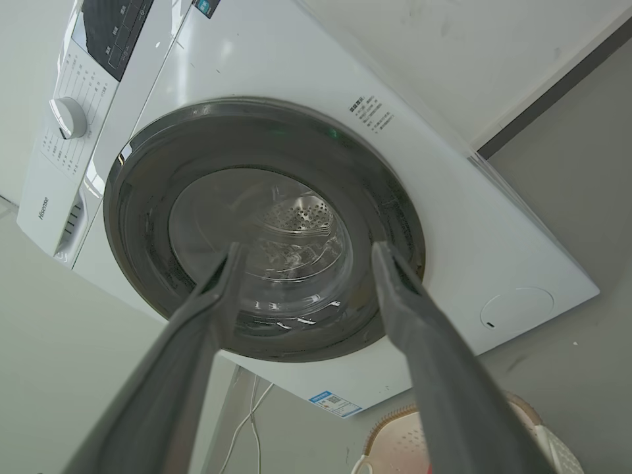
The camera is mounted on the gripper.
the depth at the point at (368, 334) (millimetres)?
About 567 millimeters
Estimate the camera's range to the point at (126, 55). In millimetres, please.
About 378 millimeters
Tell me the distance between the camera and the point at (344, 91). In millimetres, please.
About 375 millimeters
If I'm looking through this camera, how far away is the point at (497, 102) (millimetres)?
About 905 millimeters
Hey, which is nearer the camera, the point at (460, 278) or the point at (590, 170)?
The point at (460, 278)
